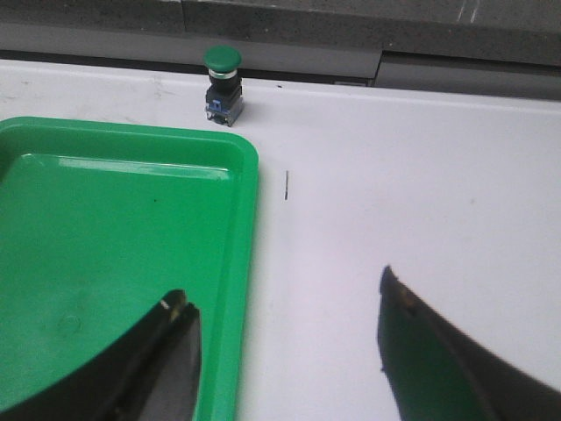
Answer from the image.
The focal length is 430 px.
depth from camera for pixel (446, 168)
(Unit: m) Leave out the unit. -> 0.458
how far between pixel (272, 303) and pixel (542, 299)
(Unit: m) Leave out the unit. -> 0.230
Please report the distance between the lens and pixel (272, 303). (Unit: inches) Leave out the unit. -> 13.8
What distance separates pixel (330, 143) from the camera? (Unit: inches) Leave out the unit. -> 18.5
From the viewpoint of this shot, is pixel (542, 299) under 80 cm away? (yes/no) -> yes
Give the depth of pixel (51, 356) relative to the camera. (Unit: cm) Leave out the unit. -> 31.3
